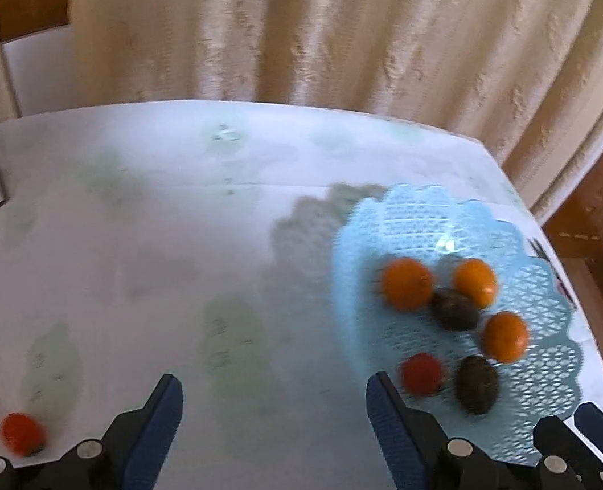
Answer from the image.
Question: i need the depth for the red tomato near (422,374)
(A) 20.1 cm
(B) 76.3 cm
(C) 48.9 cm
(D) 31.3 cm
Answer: A

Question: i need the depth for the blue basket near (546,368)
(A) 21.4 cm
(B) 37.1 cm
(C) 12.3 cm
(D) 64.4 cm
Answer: A

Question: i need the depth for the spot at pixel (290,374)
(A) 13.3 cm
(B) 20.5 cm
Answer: B

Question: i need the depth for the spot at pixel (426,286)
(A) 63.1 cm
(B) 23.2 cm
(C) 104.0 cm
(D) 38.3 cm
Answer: B

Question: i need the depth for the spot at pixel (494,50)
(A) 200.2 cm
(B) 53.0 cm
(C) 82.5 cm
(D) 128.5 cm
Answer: B

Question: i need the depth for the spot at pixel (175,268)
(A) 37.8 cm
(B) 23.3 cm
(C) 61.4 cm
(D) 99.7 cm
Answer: B

